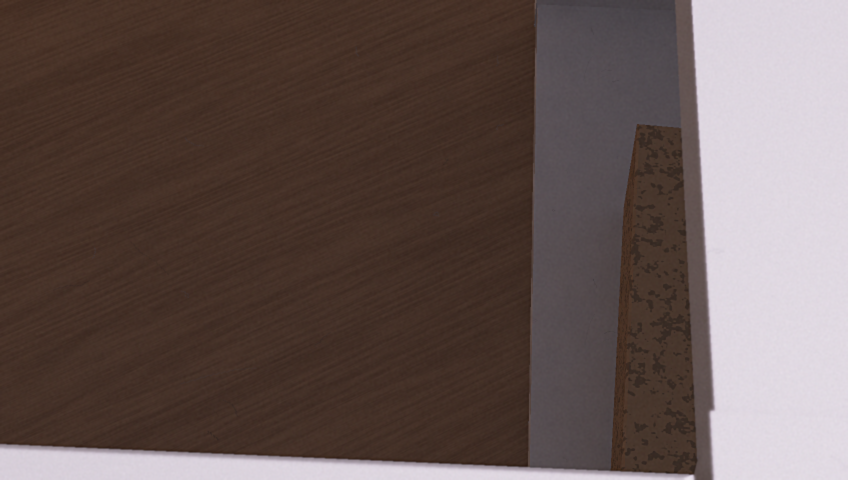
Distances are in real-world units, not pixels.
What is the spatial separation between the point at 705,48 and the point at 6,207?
0.440m

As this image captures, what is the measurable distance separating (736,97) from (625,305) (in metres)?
0.344

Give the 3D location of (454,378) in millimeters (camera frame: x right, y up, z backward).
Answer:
(9, -42, -555)

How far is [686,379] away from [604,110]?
0.141 m

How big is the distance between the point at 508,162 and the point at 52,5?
0.578ft

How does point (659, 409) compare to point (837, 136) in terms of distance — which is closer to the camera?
point (837, 136)

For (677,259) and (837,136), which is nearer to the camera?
(837,136)

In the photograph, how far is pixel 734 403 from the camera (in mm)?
159

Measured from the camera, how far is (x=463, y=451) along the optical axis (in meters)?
0.539

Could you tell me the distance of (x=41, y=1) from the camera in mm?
651

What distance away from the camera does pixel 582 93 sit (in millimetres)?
612

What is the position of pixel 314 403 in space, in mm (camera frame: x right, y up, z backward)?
(-33, -49, -549)

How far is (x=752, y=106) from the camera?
0.181 meters

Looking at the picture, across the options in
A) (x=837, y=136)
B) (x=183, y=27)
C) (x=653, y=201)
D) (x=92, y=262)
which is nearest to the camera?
(x=837, y=136)

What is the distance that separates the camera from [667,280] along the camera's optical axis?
20.17 inches

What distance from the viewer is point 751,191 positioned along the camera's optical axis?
17.4 cm

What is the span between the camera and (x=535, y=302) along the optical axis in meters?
0.559

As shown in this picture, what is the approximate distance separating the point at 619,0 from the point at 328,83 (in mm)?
106

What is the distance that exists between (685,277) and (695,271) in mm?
340

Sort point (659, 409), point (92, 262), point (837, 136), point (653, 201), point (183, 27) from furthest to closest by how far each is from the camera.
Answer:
point (183, 27)
point (92, 262)
point (653, 201)
point (659, 409)
point (837, 136)

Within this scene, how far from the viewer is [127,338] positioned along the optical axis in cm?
56.2

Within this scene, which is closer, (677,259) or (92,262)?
(677,259)

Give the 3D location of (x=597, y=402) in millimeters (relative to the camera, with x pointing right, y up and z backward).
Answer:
(51, -48, -537)
